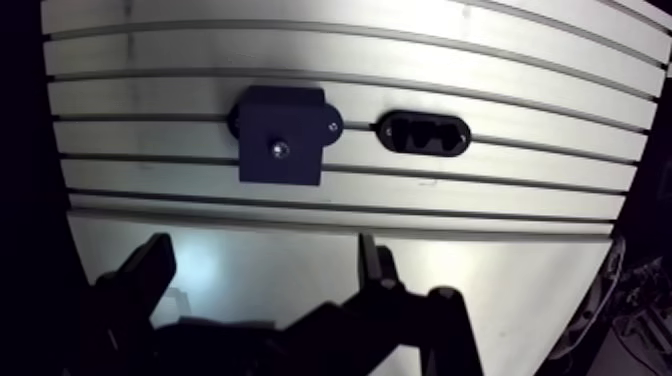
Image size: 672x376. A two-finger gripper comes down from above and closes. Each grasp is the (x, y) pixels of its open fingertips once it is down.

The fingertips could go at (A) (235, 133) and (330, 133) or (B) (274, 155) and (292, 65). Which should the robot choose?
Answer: A

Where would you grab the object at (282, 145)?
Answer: [[234, 133], [330, 137]]

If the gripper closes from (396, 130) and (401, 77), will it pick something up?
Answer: No

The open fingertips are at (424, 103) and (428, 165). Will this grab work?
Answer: Yes

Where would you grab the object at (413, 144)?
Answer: [[421, 158], [429, 110]]

